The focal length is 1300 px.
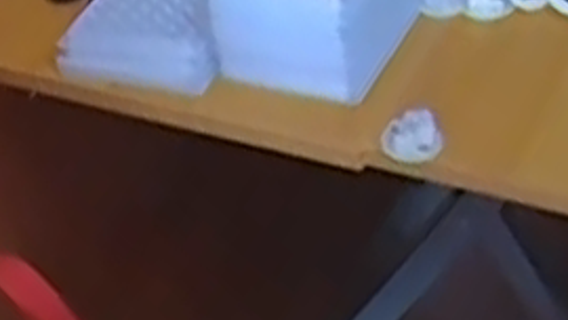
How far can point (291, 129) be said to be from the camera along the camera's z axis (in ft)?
2.40

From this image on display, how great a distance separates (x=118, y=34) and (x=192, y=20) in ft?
0.15

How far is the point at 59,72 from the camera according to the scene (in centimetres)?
78.1

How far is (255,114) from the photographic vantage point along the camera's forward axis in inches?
29.21

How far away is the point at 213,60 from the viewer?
29.95 inches

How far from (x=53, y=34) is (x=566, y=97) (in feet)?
1.09

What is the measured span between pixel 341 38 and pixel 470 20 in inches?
4.73

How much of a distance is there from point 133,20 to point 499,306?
0.40m

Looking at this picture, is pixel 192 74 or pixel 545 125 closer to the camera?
pixel 192 74

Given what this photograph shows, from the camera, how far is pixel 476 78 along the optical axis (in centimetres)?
84.4

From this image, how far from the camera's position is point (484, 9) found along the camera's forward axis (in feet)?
2.59

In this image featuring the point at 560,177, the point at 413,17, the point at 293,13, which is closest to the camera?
the point at 293,13

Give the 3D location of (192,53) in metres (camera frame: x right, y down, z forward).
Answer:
(-0.053, -0.062, 0.752)

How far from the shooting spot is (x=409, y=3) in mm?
794

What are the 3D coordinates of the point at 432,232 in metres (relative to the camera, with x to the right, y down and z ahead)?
(0.113, 0.055, 0.992)

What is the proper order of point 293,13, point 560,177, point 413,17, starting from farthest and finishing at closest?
point 560,177, point 413,17, point 293,13

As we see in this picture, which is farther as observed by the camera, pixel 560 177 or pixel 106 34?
pixel 560 177

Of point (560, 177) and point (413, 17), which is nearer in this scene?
point (413, 17)

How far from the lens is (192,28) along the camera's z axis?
76.3 centimetres

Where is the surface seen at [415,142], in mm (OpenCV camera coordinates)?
(70, -10, 695)

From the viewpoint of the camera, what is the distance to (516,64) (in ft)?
2.72

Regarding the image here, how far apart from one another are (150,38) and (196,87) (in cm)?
4.1

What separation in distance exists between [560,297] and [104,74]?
421 mm
